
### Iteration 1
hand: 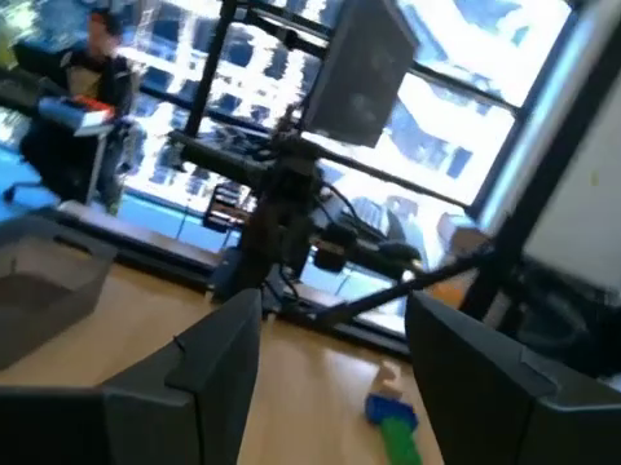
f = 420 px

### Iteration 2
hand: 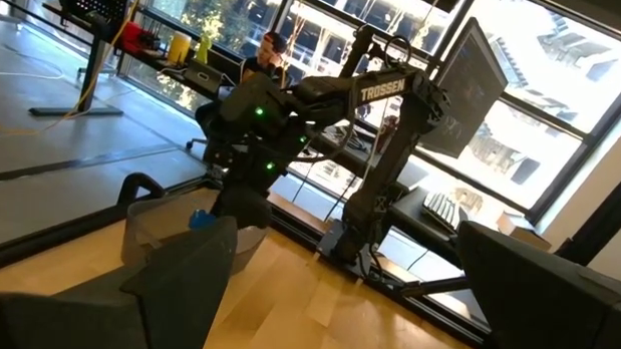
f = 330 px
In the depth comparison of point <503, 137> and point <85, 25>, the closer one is point <85, 25>.
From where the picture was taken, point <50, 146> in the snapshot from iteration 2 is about 2211mm away.
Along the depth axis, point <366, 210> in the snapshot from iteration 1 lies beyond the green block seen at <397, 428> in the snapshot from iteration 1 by 827mm.
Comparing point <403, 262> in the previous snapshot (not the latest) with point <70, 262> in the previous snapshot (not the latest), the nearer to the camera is point <70, 262> in the previous snapshot (not the latest).
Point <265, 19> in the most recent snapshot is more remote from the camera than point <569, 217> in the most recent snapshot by 601mm.
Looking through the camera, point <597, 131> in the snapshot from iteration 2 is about 2998mm away.
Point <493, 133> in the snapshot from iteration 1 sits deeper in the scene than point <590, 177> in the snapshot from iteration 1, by 469mm.
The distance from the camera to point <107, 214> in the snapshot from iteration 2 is 527mm.
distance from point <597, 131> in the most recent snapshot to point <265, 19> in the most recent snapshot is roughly 3475mm
